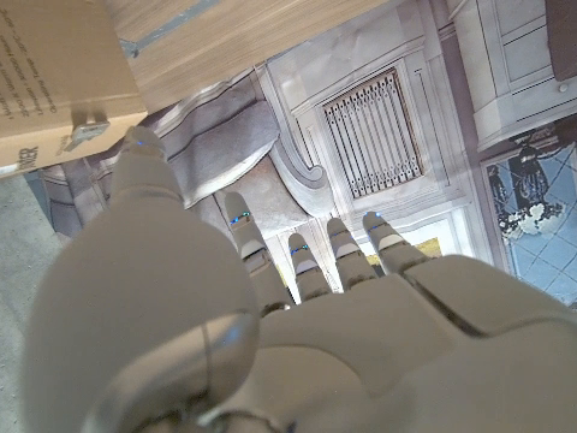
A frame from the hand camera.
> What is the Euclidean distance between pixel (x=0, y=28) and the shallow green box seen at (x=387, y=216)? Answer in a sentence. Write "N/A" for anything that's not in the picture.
N/A
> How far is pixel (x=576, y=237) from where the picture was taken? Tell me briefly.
Somewhere near 49.6 cm.
